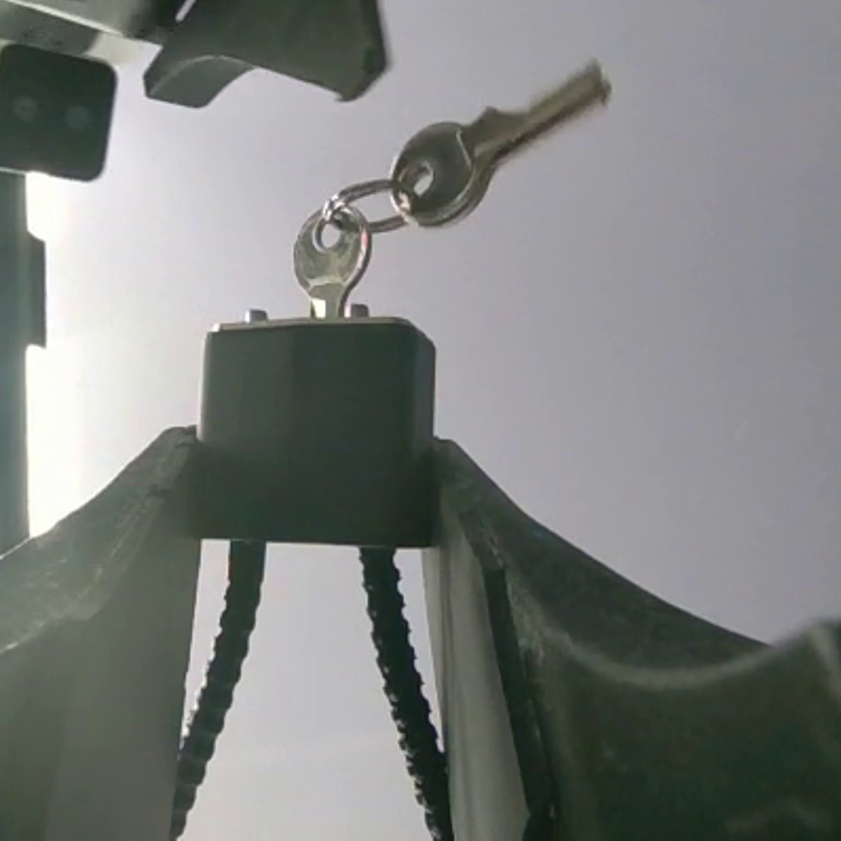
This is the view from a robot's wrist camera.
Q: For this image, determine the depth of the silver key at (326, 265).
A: 137 millimetres
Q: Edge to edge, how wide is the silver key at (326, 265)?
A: 12 millimetres
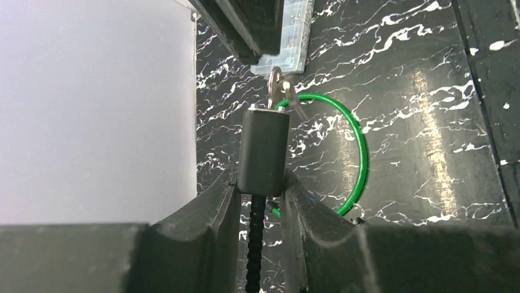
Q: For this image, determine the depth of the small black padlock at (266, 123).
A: 107 millimetres
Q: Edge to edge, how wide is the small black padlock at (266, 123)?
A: 17 millimetres
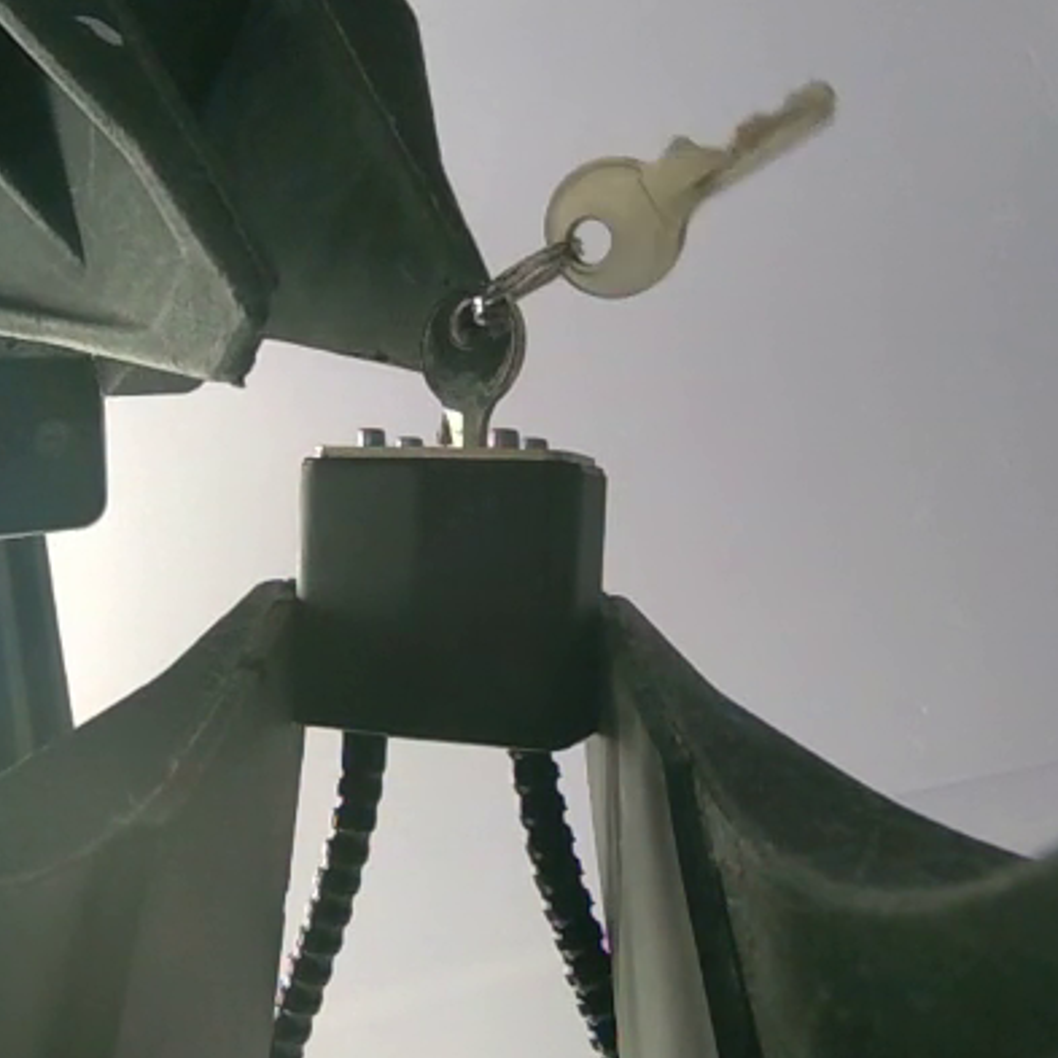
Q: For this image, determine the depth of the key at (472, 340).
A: 140 millimetres
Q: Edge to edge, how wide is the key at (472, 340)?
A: 12 millimetres
